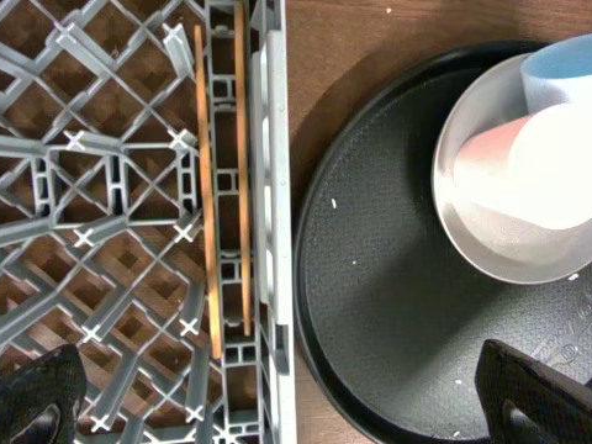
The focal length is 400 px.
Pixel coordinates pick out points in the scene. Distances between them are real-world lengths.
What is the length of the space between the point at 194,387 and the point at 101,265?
12.1cm

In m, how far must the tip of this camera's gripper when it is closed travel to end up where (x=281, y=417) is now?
0.162

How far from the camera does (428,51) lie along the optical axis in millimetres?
327

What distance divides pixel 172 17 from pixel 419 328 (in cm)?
31.7

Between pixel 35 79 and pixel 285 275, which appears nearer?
pixel 285 275

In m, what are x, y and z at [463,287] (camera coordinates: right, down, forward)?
(0.146, 0.058, 0.353)

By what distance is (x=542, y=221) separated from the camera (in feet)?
0.903

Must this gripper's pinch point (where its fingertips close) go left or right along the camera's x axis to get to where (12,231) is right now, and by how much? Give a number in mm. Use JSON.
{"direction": "left", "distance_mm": 165}

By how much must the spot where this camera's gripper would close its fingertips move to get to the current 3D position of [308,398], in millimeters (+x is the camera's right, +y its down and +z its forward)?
(15, 118, 249)

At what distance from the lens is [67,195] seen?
10.93 inches

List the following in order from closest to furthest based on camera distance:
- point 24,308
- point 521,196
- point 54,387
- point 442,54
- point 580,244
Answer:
point 54,387
point 24,308
point 521,196
point 442,54
point 580,244

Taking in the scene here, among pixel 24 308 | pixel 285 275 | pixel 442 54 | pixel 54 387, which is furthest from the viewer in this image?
pixel 442 54

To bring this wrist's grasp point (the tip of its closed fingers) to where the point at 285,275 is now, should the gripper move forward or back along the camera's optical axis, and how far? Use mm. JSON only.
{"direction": "forward", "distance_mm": 128}

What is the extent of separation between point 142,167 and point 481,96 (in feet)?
0.873

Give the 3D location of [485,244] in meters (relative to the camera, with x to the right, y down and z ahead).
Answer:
(0.162, 0.020, 0.347)

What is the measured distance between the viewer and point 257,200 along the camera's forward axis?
27.1 centimetres

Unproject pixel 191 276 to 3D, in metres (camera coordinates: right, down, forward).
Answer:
(-0.082, 0.043, 0.312)

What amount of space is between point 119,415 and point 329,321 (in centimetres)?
18.2

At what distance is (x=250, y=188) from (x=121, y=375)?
15.8 cm

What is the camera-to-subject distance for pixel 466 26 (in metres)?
0.330

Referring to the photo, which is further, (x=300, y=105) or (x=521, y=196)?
(x=300, y=105)

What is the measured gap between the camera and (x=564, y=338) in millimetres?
376

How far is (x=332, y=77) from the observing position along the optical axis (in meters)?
0.315

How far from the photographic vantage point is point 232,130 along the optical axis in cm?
29.3

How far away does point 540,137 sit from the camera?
0.254 m

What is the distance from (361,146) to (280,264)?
14.5 centimetres
